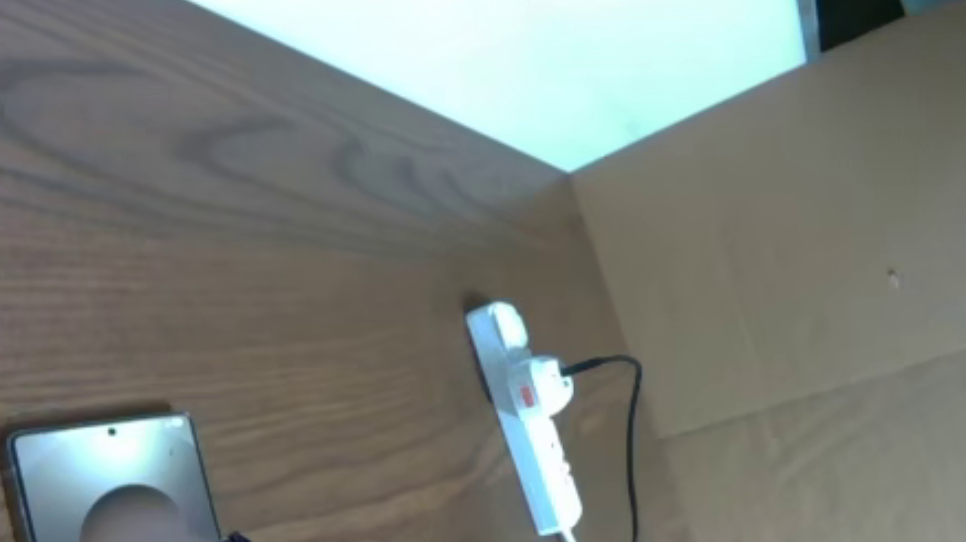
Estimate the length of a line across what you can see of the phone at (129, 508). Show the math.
Real span ≈ 8.0 cm
Edge pixels: (21, 536), (207, 489)
Span in the image = √((207 - 21)² + (536 - 489)²) = 192 px
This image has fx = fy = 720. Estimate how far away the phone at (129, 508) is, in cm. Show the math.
Depth = focal length · real span / span in the image = 720 · 8.0 / 192 = 30.0 cm
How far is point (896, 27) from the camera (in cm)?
88.7
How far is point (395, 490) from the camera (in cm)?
47.0
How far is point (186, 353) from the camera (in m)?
0.357
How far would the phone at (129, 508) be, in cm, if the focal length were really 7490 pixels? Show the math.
Depth = focal length · real span / span in the image = 7490 · 8.0 / 192 = 312.1 cm
